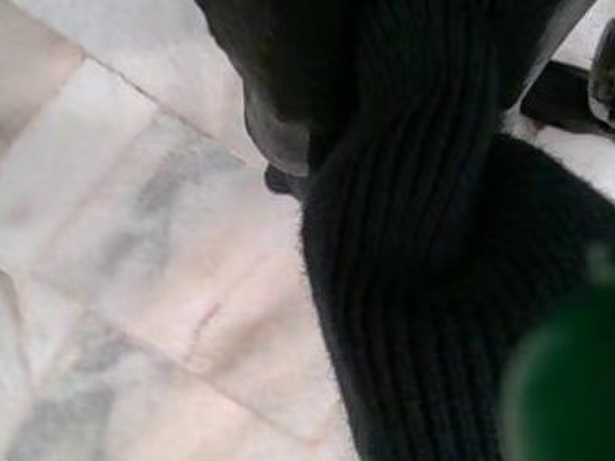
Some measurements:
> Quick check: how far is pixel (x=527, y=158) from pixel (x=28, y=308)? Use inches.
~34 in
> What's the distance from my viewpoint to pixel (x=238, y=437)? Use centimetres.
Depth: 83 cm.
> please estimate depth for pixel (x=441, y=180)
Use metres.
I'd estimate 0.06 m.
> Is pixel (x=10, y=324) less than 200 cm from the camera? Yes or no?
yes
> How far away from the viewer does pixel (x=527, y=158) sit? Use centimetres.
Depth: 7 cm.
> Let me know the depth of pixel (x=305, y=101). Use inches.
The depth is 3 in.
